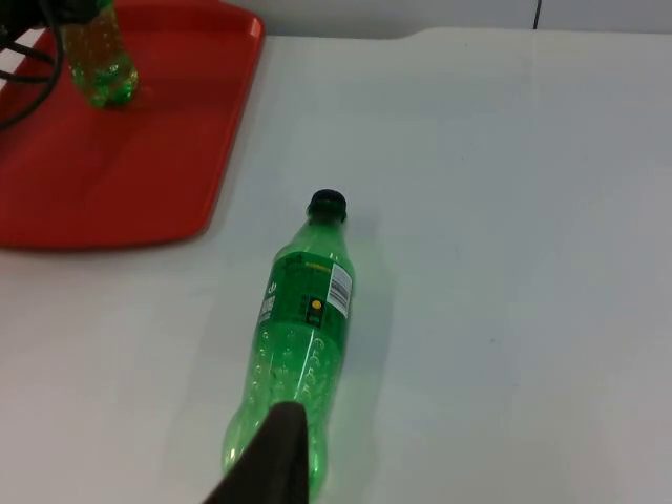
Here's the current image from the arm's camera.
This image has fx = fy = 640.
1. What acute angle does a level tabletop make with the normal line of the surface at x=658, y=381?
90°
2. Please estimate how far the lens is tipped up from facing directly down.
42°
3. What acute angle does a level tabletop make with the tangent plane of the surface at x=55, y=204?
0°
